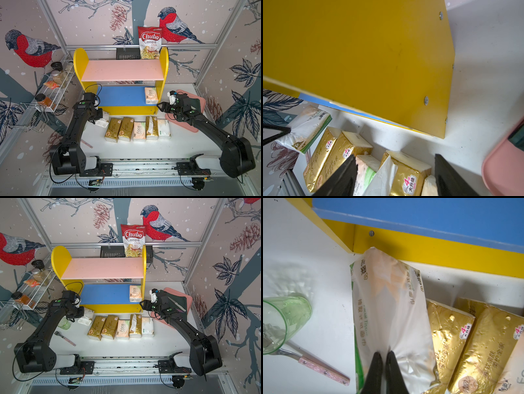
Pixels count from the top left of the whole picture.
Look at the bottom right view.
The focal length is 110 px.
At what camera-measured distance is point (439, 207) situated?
8.3 cm

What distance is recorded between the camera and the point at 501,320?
0.194 metres

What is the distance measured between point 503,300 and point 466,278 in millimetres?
104

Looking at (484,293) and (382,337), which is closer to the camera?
(382,337)

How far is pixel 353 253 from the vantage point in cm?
20.9

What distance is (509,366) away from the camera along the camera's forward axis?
224 mm

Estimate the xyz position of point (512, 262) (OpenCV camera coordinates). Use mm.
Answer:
(245, -65, 249)

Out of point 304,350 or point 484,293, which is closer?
point 304,350

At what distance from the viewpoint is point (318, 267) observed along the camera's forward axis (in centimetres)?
20.2

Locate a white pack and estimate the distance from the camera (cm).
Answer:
(390, 308), 9.9 cm

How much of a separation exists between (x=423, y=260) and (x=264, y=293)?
319 mm

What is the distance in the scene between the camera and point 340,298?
0.714 ft

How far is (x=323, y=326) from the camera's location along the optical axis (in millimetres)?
221

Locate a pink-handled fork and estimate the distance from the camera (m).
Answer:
(324,370), 0.226 m

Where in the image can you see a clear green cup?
(267,323)

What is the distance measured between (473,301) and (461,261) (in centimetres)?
7.8

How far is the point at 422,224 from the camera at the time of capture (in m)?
0.083

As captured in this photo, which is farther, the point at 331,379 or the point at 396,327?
the point at 331,379

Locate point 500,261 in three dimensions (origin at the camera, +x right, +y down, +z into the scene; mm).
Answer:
(218, -66, 245)

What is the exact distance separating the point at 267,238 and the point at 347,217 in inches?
9.12
